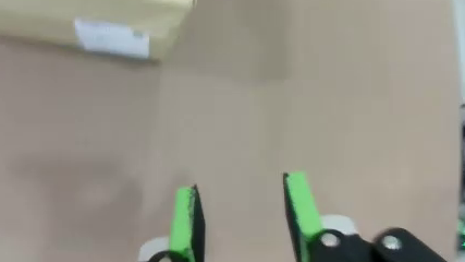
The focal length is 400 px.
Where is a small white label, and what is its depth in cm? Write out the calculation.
Pixel: (98, 36)
Endpoints: (77, 33), (149, 44)
Span in pixels = √((149 − 77)² + (44 − 33)²) = 73 px
Actual span ≈ 5.3 cm
Distance from the camera = focal length × actual span ÷ span in pixels = 400 × 5.3 ÷ 73 = 29.0 cm
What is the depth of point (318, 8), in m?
0.371
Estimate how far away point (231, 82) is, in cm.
34.0
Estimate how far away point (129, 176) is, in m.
0.311
